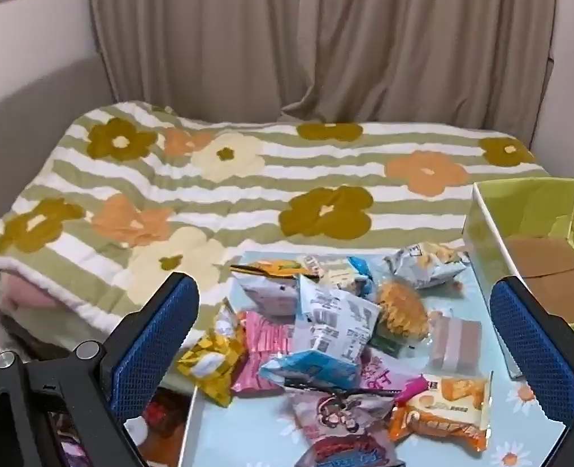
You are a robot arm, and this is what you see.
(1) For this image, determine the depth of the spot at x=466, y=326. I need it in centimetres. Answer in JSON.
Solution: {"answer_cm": 45.3}
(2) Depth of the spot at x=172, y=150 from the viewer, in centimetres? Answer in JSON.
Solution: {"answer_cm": 142.2}
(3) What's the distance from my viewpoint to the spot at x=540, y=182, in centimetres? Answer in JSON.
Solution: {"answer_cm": 54.3}
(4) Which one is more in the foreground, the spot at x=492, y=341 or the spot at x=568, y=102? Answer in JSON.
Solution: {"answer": "spot at x=492, y=341"}
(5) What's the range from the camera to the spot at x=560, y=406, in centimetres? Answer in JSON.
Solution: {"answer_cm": 6.1}
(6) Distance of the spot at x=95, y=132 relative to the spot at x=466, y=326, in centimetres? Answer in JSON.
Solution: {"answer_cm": 149.0}
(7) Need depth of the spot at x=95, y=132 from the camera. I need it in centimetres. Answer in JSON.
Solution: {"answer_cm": 129.9}
